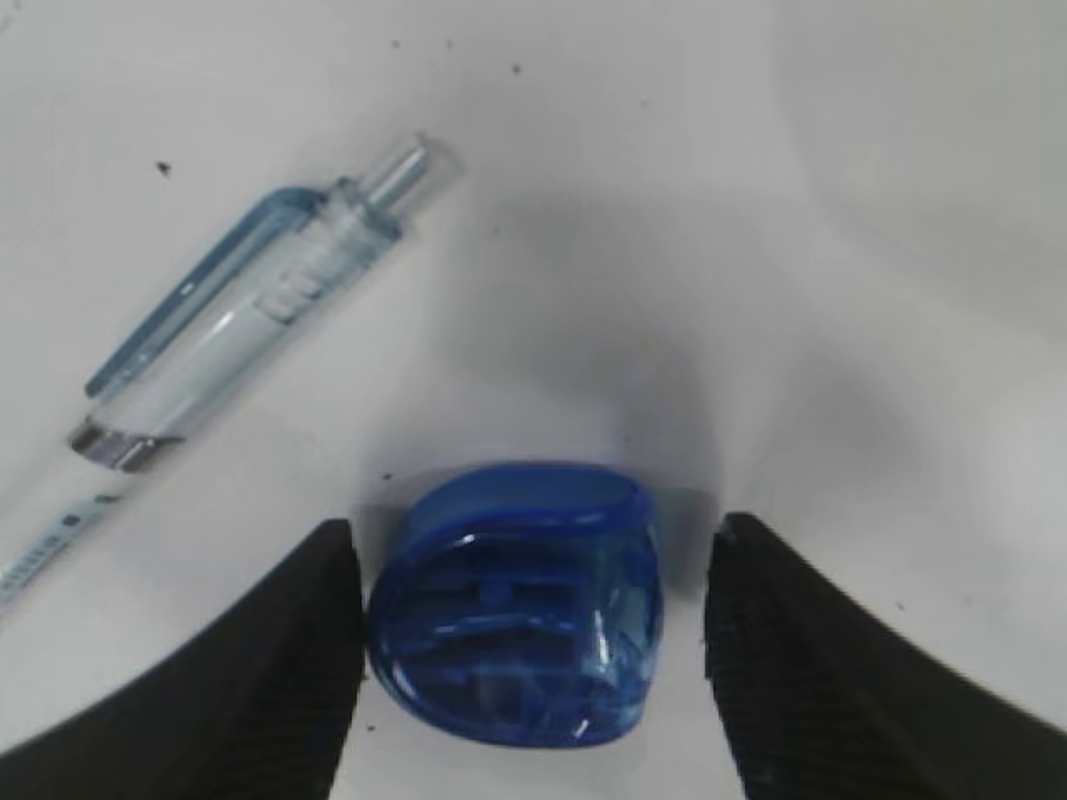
(1) What width must the gripper clear to close on the blue pencil sharpener?
A. 12.0 cm
B. 6.9 cm
C. 2.3 cm
D. 4.0 cm
Solution: D. 4.0 cm
